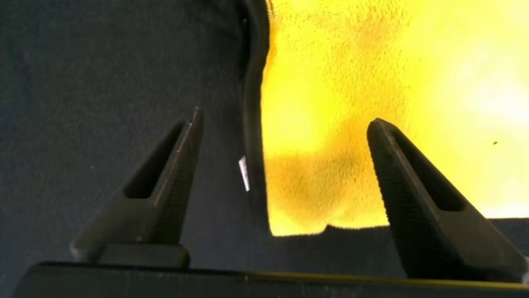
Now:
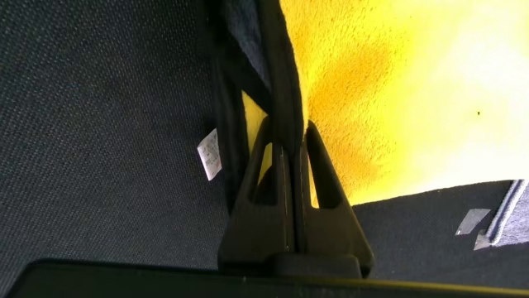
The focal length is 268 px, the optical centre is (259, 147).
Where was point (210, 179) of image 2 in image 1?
[248, 191]
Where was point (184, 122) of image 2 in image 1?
[231, 142]
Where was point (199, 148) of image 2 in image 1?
[241, 164]
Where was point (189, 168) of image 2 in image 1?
[232, 180]
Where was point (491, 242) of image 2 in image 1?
out of view
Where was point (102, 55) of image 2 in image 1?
[179, 90]
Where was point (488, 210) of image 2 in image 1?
out of view
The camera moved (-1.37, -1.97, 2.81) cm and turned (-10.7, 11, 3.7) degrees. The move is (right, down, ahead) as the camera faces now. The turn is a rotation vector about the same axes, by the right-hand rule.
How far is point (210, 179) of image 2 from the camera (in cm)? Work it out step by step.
In image 1: (248, 191)
Lens distortion: small
Without the rotation = (248, 191) rotated by (10.7, -11, -3.7) degrees = (197, 143)
Parallax in y = 143 - 179 = -36 px
Pixels from centre = 143 - 147 = -4 px
Depth = (focal length * move down - pixels from centre * move ahead) / parallax = (268 * (-1.97) - (-4) * 2.81) / (-36) = (-527.96 - (-11.24)) / (-36) = -516.72 / (-36) = 14.4 cm
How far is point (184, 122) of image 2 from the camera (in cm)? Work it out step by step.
In image 1: (231, 142)
Lens distortion: small
Without the rotation = (231, 142) rotated by (10.7, -11, -3.7) degrees = (174, 93)
Parallax in y = 93 - 122 = -29 px
Pixels from centre = 93 - 147 = -54 px
Depth = (focal length * move down - pixels from centre * move ahead) / parallax = (268 * (-1.97) - (-54) * 2.81) / (-29) = (-527.96 - (-151.74)) / (-29) = -376.22 / (-29) = 13.0 cm
